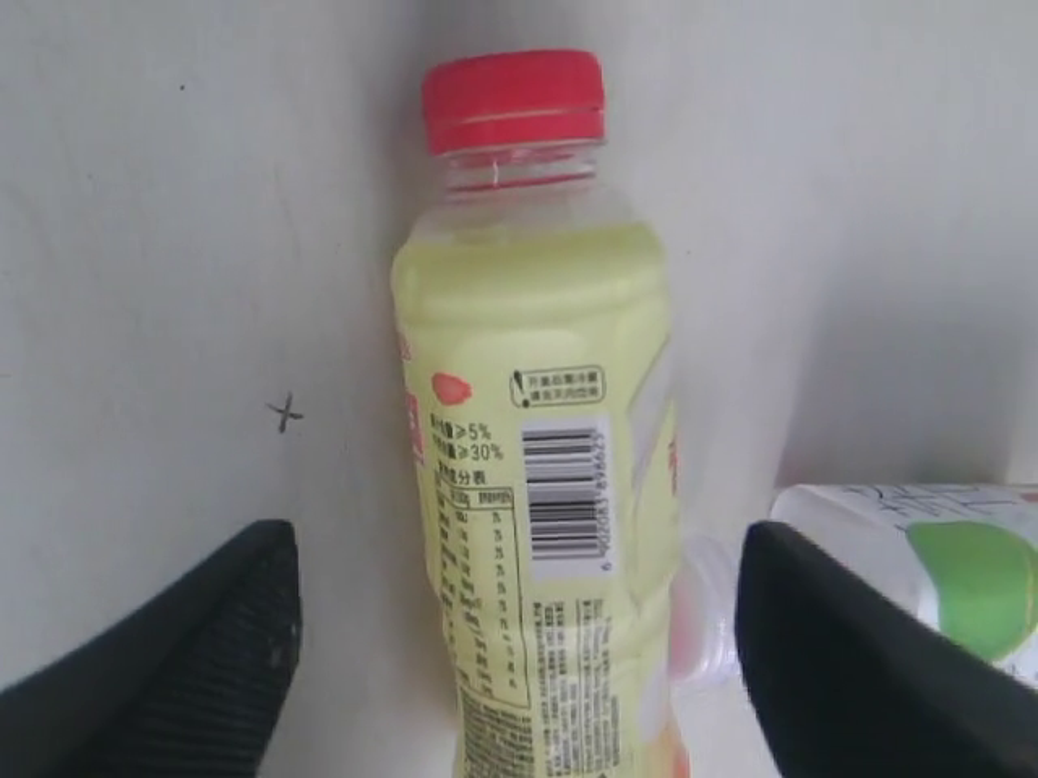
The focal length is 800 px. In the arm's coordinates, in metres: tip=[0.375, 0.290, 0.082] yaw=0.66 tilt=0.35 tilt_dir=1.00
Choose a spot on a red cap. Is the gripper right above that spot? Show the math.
Red cap: at (514, 104)
Spot straight below the gripper: (426, 443)
Error right in the image ≈ 0.017 m
Error up in the image ≈ 0.073 m
Image right, in the arm's axes = (cos(yaw), sin(yaw)) = (cos(0.66), sin(0.66)) = (0.790, 0.613)
Image up, in the arm's axes = (-sin(yaw), cos(yaw)) = (-0.613, 0.790)
Move = error right × image right + error up × image up = 0.017 × (0.790, 0.613) + 0.073 × (-0.613, 0.790) = (-0.031, 0.068) m
Target = tip + move = (0.375, 0.290) + (-0.031, 0.068) = (0.344, 0.358) m
Distance to move = √((-0.031)² + 0.068²) = 0.075 m
Lined up (within 0.02 m)? 0.075 ≥ 0.02, so no
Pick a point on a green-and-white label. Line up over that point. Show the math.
Green-and-white label: at (957, 558)
Spot straight below the gripper: (426, 443)
Error right in the image ≈ 0.149 m
Error up in the image ≈ -0.043 m
Image right, in the arm's axes = (cos(yaw), sin(yaw)) = (cos(0.66), sin(0.66)) = (0.790, 0.613)
Image up, in the arm's axes = (-sin(yaw), cos(yaw)) = (-0.613, 0.790)
Move = error right × image right + error up × image up = 0.149 × (0.790, 0.613) + (-0.043) × (-0.613, 0.790) = (0.144, 0.057) m
Target = tip + move = (0.375, 0.290) + (0.144, 0.057) = (0.519, 0.347) m
Distance to move = √(0.144² + 0.057²) = 0.155 m
Lined up already (within 0.02 m)? 0.155 ≥ 0.02, so no
